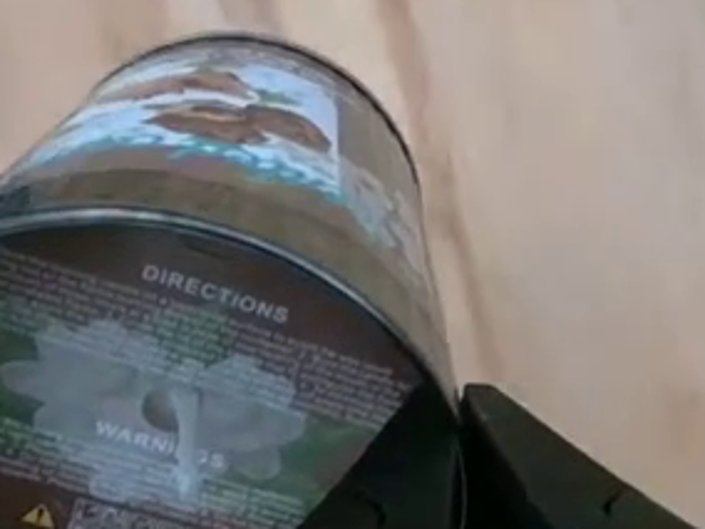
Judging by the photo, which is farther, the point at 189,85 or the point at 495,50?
the point at 495,50

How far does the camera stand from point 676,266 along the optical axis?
24.9 centimetres

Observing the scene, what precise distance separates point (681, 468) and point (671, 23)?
0.141m

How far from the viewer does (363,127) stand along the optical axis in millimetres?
124

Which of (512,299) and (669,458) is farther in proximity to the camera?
(512,299)

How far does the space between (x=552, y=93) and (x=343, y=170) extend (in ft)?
0.597

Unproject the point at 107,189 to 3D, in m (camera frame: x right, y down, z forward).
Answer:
(-0.026, -0.008, 0.084)

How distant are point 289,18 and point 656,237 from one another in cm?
15.8

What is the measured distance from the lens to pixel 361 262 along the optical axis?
9.0 centimetres

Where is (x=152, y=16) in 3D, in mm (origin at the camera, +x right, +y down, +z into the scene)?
(-81, -101, 330)

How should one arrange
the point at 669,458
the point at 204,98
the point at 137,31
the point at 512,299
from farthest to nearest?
the point at 137,31, the point at 512,299, the point at 669,458, the point at 204,98

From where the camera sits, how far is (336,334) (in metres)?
0.111

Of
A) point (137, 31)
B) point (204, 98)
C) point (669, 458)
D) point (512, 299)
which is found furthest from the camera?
point (137, 31)

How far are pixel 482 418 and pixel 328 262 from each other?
0.025 meters

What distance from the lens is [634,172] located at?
256mm

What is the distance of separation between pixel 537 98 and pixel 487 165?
28 mm

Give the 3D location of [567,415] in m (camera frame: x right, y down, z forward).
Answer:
(0.070, 0.049, 0.256)

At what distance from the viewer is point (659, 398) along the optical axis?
0.247m

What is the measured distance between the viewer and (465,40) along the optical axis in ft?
0.922

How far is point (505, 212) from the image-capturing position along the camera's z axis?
0.270 m

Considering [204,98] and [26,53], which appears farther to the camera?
[26,53]

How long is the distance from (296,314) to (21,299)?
0.037 m

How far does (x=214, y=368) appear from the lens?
0.113 m
